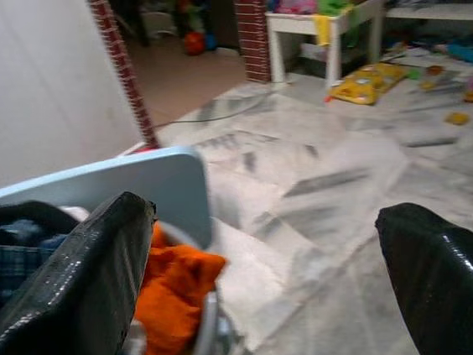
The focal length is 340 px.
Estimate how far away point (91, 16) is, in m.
1.248
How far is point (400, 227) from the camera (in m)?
0.087
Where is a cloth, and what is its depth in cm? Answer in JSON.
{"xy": [181, 273], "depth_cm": 33.9}
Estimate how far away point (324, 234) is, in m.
1.063
